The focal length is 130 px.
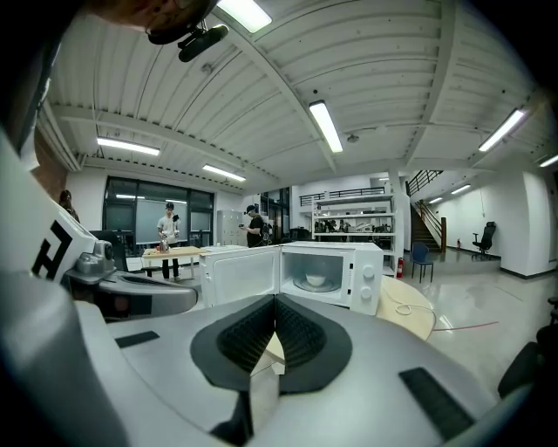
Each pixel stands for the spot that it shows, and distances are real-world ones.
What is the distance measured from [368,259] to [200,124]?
2.822 meters

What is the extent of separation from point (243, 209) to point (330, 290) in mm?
4987

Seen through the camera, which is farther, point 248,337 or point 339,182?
point 339,182

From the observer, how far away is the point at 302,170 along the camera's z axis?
369.6 centimetres

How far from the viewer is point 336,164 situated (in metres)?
3.164

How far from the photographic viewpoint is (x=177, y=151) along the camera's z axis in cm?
231.9

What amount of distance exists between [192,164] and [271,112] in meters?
2.619

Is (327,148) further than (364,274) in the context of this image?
Yes

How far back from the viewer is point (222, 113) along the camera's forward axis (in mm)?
1574

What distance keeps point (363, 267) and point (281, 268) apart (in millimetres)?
367

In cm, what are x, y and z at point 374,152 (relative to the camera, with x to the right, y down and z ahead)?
(229.4, -182.1, 238.4)

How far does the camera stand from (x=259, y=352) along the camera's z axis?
75 millimetres

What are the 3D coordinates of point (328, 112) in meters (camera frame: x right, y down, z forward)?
(0.649, -1.467, 1.247)

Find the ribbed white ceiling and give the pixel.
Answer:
[392,71]

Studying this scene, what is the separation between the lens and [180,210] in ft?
12.092

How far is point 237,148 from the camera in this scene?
2.574 metres

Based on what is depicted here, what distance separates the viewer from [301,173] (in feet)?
12.675
